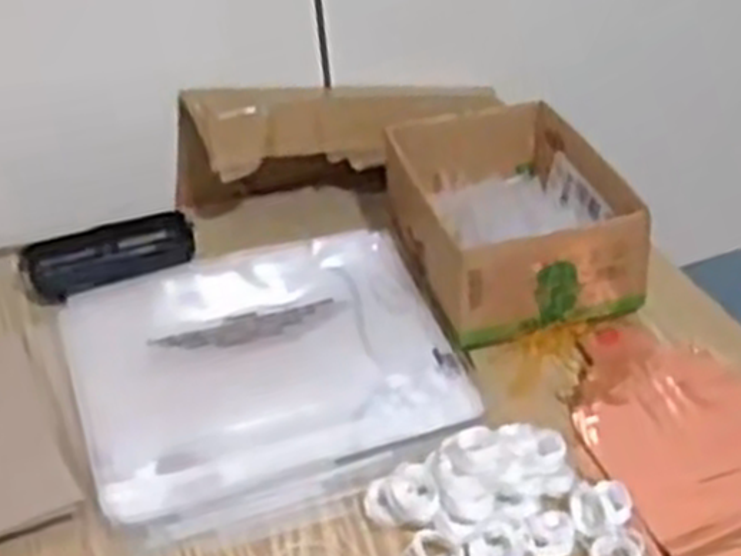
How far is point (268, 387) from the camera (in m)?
0.664
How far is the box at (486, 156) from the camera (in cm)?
75.2
